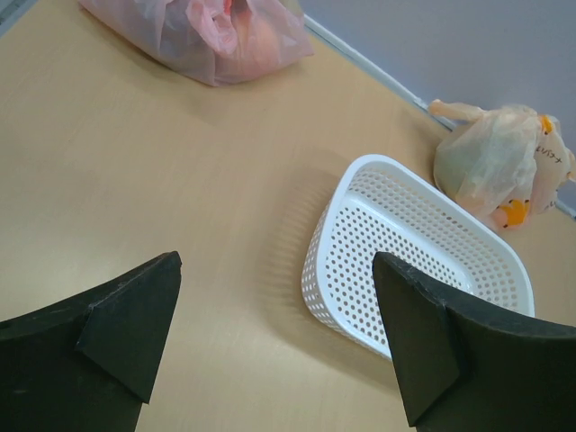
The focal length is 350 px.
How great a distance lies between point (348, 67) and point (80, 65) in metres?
0.416

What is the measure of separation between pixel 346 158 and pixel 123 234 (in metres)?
0.333

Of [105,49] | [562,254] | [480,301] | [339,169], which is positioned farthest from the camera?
[562,254]

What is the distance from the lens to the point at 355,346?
0.440 meters

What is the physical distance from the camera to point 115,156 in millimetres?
381

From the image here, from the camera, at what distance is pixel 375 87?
0.626 meters

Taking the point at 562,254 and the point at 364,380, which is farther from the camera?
the point at 562,254

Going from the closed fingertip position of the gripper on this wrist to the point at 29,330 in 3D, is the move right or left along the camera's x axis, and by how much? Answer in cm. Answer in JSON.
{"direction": "left", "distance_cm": 4.6}

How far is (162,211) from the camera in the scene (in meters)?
0.384

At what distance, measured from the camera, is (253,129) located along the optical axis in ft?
1.559

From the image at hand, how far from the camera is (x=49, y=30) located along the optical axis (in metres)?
0.393

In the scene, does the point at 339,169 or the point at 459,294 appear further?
the point at 339,169

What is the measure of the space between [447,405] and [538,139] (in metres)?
0.593

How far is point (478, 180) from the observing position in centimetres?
54.2

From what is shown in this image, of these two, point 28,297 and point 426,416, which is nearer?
point 426,416

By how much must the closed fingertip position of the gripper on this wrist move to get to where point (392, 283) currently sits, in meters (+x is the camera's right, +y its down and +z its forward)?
(0.045, 0.008, -0.024)

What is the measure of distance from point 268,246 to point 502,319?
362 millimetres

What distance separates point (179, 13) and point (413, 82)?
45.3 cm

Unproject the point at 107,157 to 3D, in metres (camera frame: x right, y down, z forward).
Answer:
(-0.192, -0.064, 0.377)

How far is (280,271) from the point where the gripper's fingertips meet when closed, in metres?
0.281

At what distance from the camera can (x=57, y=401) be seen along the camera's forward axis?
0.072m

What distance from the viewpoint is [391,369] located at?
453 mm

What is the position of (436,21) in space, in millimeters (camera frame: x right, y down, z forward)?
(241, -312, 551)

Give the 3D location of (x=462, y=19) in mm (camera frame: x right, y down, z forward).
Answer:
(277, -308, 539)

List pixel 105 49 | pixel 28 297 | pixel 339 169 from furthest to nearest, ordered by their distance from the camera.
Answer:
1. pixel 339 169
2. pixel 105 49
3. pixel 28 297

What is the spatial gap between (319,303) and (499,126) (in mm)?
401

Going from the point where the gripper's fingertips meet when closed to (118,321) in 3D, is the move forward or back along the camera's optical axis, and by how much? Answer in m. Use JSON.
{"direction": "back", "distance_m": 0.052}
